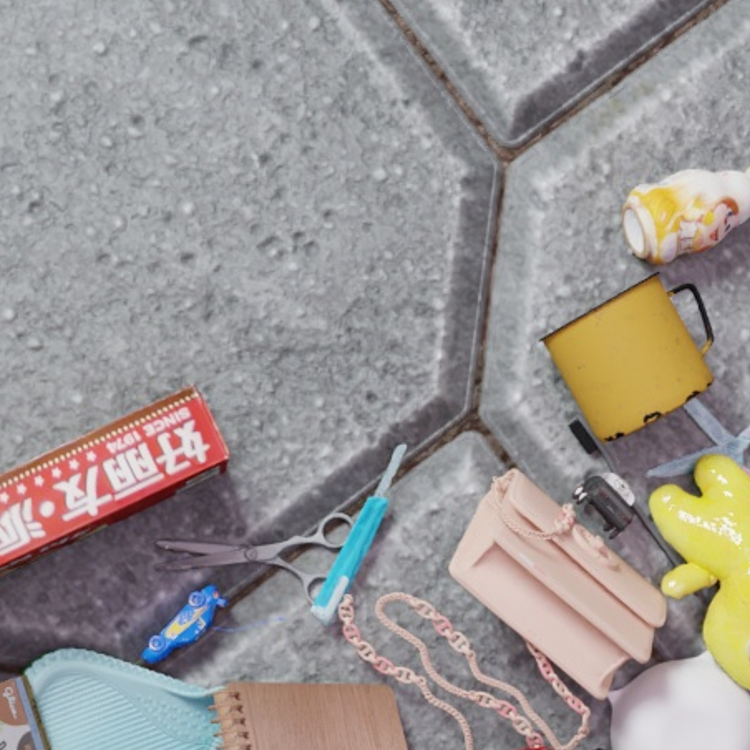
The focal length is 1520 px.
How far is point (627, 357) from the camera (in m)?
1.084
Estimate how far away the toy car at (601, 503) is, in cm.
112.5
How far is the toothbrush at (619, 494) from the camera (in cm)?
116.9
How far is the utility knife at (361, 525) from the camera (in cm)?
113.7
